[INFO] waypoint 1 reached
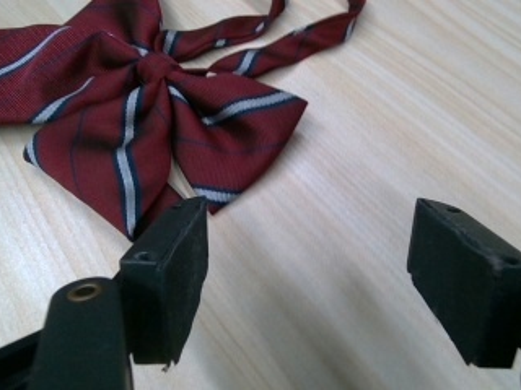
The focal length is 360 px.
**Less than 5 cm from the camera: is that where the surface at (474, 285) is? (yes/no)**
No

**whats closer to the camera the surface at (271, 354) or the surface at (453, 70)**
surface at (271, 354)

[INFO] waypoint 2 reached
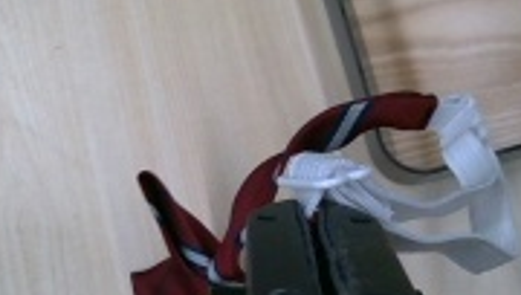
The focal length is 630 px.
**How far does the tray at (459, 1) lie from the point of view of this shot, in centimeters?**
29.2

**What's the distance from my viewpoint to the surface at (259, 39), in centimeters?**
30.1

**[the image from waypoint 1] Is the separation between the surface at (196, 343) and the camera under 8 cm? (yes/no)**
No

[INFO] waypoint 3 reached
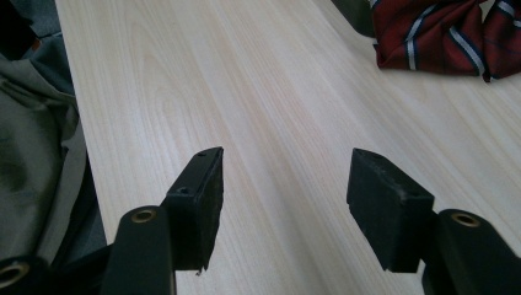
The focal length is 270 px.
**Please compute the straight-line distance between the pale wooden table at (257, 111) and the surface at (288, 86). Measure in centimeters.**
3.0

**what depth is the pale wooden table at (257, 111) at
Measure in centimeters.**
19.9

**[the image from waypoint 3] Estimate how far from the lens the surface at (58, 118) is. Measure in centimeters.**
30.1

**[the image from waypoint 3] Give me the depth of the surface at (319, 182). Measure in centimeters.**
17.6

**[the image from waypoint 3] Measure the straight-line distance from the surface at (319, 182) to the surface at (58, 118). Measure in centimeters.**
30.1

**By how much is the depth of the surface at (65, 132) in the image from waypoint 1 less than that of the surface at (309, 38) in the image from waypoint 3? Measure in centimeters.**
7.1

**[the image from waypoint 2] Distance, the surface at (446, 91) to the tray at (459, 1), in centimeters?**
4.3

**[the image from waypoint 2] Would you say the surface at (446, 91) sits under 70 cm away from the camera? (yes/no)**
Yes

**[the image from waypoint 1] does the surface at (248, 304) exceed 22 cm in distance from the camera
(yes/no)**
No

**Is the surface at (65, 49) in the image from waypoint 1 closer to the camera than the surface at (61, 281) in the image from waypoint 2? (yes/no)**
Yes

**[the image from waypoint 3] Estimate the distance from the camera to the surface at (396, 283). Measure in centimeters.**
15.1

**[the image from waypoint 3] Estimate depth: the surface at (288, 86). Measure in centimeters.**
20.2

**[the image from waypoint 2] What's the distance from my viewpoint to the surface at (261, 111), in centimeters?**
29.2

